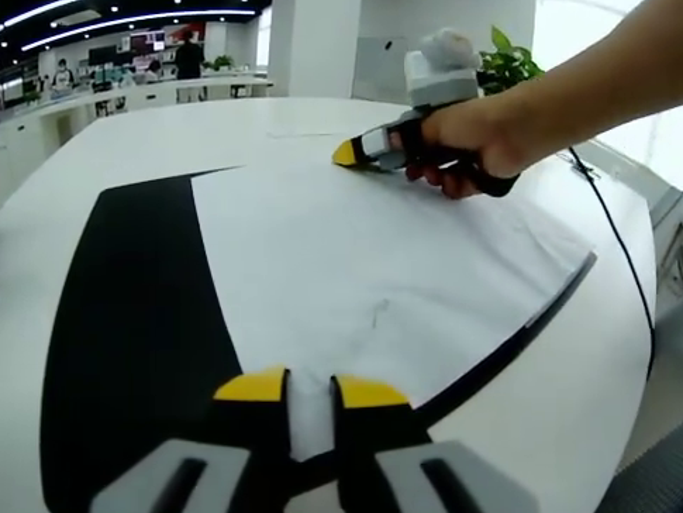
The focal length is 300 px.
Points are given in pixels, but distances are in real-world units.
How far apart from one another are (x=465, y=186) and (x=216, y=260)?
0.756ft

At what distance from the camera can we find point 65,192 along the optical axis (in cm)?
23.5

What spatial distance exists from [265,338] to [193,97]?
15.975ft

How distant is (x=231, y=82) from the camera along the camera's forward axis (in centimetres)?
207.6

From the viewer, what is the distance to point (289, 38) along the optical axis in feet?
7.226

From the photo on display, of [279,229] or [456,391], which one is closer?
[456,391]

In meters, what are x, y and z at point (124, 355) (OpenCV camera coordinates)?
(-0.106, 0.052, 0.112)

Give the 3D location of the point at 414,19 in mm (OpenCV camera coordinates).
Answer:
(929, -2672, 2511)

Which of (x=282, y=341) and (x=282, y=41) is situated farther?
(x=282, y=41)

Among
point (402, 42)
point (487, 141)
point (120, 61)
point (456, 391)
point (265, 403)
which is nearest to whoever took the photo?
point (265, 403)

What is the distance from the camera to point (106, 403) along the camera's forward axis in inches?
3.50

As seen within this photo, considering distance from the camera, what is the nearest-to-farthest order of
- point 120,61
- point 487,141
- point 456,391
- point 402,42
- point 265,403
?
1. point 265,403
2. point 456,391
3. point 487,141
4. point 402,42
5. point 120,61

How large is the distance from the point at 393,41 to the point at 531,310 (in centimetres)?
353.8

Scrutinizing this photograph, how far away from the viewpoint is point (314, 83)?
2557 mm

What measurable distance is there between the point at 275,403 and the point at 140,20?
7.637 metres

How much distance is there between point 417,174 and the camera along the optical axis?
0.299 metres

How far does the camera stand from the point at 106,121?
59.0 centimetres

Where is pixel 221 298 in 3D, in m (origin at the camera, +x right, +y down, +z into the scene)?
(-0.067, 0.024, 0.156)

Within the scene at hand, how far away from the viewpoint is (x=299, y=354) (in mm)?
133

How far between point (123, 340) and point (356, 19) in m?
3.315

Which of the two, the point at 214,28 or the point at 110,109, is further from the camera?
the point at 214,28

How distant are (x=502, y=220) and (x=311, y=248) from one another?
196 mm

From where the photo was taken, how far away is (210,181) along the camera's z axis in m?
0.283
